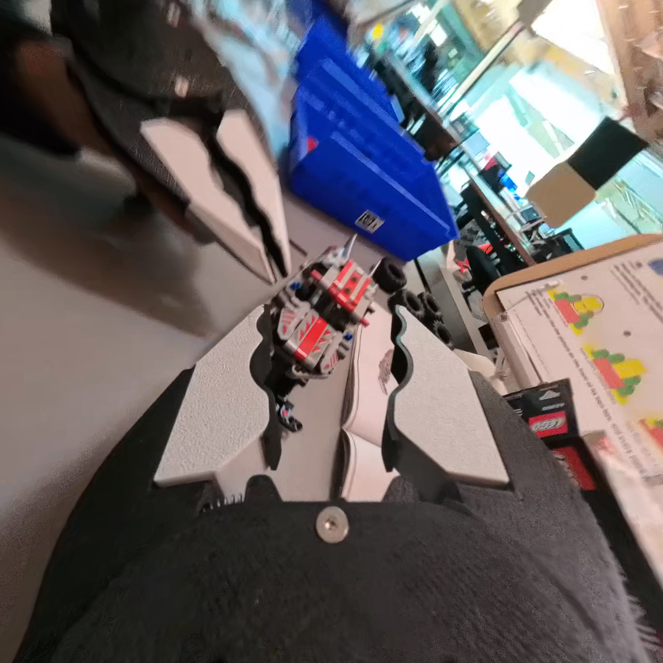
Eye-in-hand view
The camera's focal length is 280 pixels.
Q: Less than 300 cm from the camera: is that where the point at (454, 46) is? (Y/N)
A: N
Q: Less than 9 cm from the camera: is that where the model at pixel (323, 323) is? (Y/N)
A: N
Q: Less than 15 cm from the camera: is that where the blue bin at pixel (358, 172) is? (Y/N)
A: N
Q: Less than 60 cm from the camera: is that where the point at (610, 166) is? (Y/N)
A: N
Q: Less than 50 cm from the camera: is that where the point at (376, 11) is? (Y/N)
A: N
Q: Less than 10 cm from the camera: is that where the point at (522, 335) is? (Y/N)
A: N
